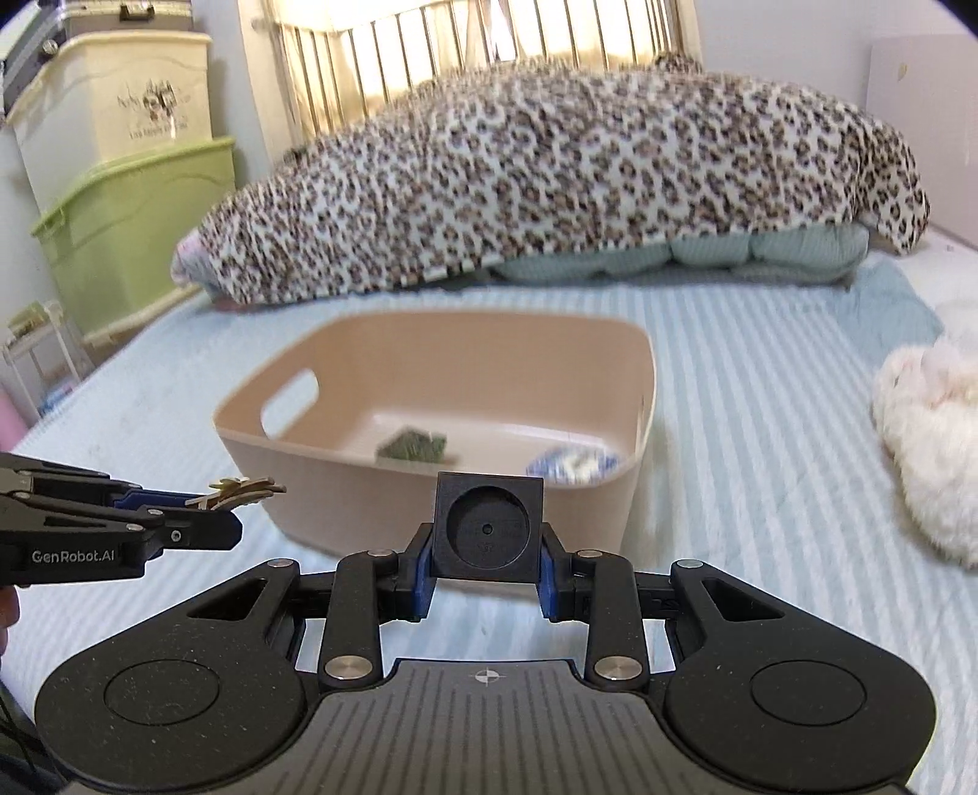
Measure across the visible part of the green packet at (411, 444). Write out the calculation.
Real size ≈ 5.5 cm
Opposite edges: (384, 442), (445, 447)
Size in the image = √((445 - 384)² + (447 - 442)²) = 61 px
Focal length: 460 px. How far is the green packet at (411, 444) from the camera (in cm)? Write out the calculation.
Depth = focal length · real size / size in the image = 460 · 5.5 / 61 = 41.5 cm
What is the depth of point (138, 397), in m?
0.63
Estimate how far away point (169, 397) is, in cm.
60.0
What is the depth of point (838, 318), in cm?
51.4
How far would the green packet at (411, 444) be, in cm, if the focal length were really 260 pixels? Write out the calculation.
Depth = focal length · real size / size in the image = 260 · 5.5 / 61 = 23.4 cm
